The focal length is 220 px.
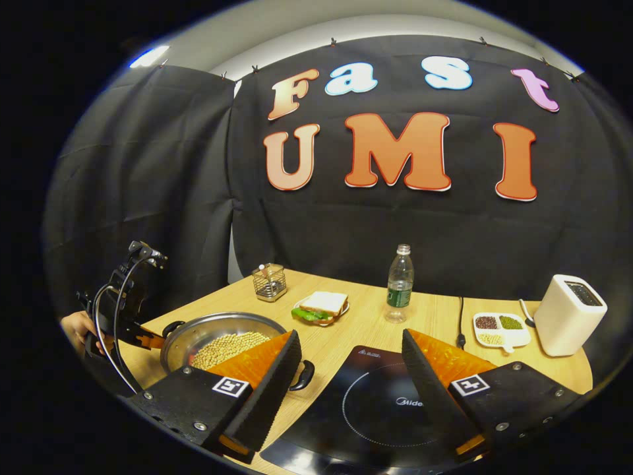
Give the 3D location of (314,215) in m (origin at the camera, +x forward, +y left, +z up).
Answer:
(0.803, 0.010, 0.096)

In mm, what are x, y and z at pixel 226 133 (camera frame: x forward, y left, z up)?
(861, 473, 579)

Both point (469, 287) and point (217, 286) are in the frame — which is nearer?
point (469, 287)

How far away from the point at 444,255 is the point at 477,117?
0.540 metres

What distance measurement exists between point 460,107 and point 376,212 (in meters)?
0.507

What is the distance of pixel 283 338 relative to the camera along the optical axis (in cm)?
13.1

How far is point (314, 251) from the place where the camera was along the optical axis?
0.853 m

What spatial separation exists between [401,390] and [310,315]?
28.5 centimetres

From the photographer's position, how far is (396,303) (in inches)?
17.65

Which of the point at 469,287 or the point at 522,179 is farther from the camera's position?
the point at 469,287

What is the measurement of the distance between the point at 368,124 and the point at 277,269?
59.8 cm

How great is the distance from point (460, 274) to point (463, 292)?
8.3 centimetres

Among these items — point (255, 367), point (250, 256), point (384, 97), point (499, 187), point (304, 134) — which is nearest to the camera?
point (255, 367)

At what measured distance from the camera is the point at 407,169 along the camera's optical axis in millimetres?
581

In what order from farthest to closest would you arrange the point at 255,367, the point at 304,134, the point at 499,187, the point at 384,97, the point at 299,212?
the point at 299,212, the point at 304,134, the point at 384,97, the point at 499,187, the point at 255,367

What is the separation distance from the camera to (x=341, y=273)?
816 millimetres

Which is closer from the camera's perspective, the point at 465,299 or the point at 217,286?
the point at 465,299

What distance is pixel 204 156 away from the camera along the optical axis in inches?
31.53

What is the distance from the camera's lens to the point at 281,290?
2.002 ft

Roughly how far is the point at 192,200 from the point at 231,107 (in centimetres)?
59.1

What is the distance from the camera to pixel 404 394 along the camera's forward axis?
0.197 m

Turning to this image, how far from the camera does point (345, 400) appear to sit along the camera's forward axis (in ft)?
0.669

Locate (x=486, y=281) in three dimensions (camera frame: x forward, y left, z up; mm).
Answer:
(521, -565, -168)
